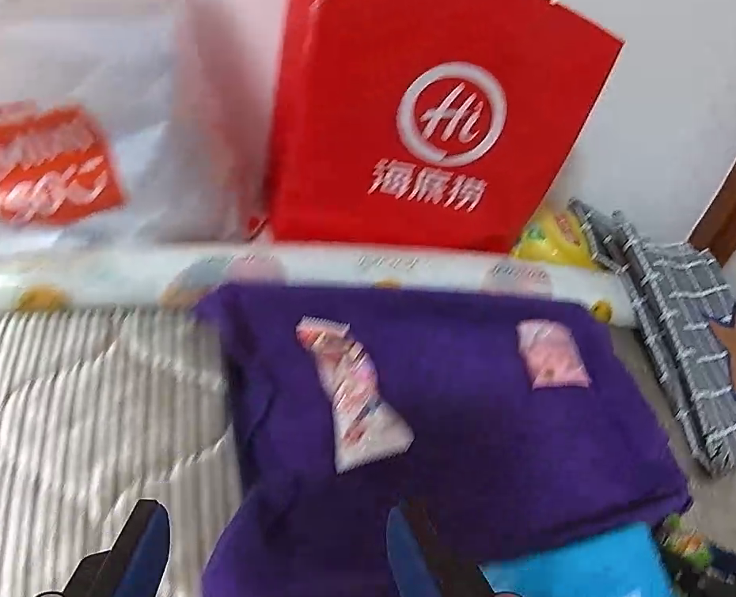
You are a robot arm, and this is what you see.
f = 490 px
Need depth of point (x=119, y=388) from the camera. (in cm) Roughly 27.0 cm.
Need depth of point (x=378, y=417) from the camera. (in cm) Roughly 26.4 cm.
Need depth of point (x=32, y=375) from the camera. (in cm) Roughly 25.5 cm.
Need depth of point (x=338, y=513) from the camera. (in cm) Roughly 24.7 cm.
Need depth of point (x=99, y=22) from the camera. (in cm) Roughly 19.9 cm.
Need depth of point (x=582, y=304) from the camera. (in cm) Roughly 43.5 cm.
